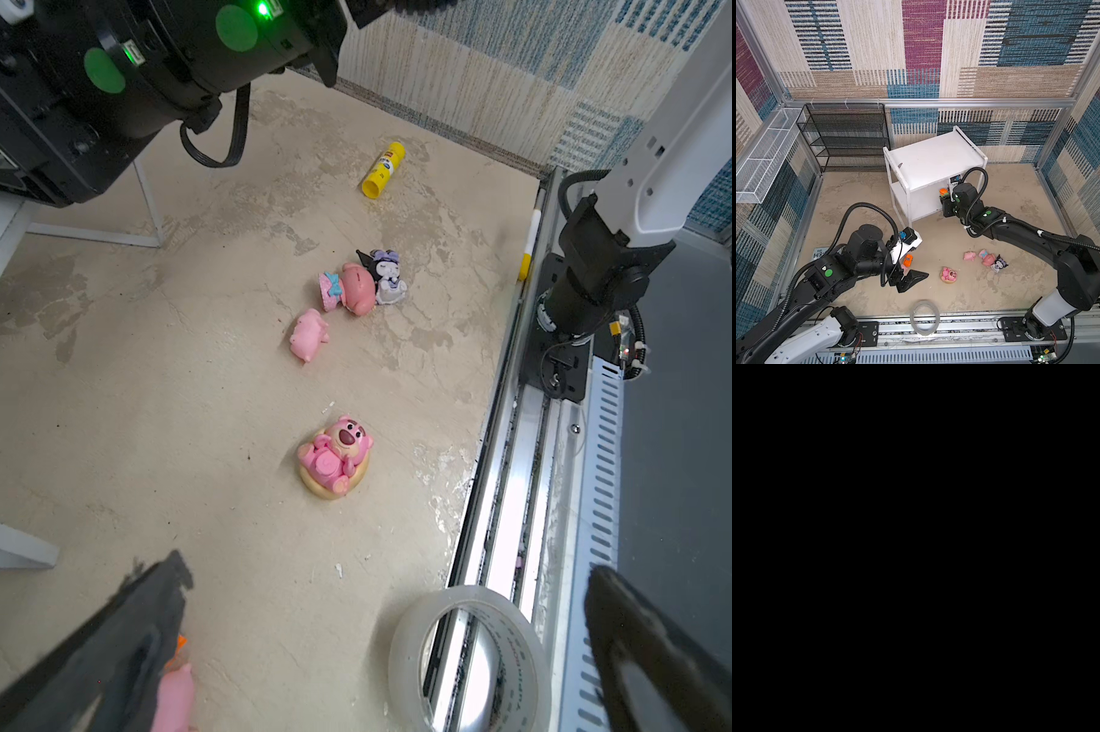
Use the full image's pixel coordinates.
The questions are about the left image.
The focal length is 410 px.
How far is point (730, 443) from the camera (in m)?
0.448
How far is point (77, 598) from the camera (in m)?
0.276
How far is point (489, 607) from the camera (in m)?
0.284
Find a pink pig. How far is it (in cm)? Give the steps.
Location: (308, 333)
Opposite edges: (292, 353), (322, 317)
Size in the image = sqrt((322 - 292)^2 + (353 - 317)^2) = 47 px
True size ≈ 4.2 cm
Distance from the camera = focal length * true size / size in the image = 410 * 4.2 / 47 = 36.6 cm
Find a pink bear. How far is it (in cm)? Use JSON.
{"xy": [336, 452], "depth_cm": 32.5}
